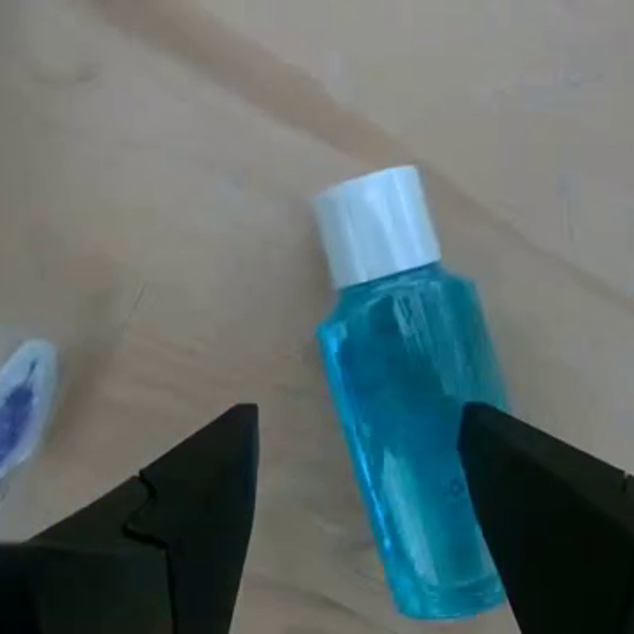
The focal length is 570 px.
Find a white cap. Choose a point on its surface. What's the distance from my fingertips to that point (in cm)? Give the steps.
Where the fingertips would meet: pixel (357, 422), depth ≈ 11.0 cm
White cap: pixel (372, 210), depth ≈ 12.0 cm
Ahead = object depth - fingertip depth = 12.0 - 11.0 = 1.0 cm
Right of the fingertips ≈ 0.4 cm
Down from the fingertips ≈ -4.3 cm
Distance = √(ahead² + right² + down²) = √(1.0² + 0.4² + (-4.3)²) = 4.4 cm
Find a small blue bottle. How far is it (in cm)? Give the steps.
Location: (402, 333)
Edges: (341, 418), (500, 371)
Size in the image = √((500 - 341)² + (418 - 371)²) = 166 px
Physical size ≈ 3.5 cm
Depth = focal length · physical size / size in the image = 570 · 3.5 / 166 = 12.0 cm
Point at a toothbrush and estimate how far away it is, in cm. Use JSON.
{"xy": [0, 442], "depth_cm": 13.5}
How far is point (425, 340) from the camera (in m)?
0.116
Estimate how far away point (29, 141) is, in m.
0.132
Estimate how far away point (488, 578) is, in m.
0.115
